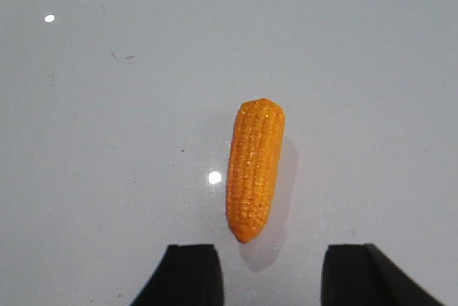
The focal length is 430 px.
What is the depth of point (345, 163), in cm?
40.3
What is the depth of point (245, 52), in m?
0.50
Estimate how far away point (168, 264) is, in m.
0.10
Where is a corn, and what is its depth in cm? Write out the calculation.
Pixel: (261, 119)
Opposite edges: (242, 242), (262, 98)
Span in the image = √((262 − 242)² + (242 − 98)²) = 145 px
Physical span ≈ 13.4 cm
Depth = focal length × physical span / span in the image = 430 × 13.4 / 145 = 39.7 cm
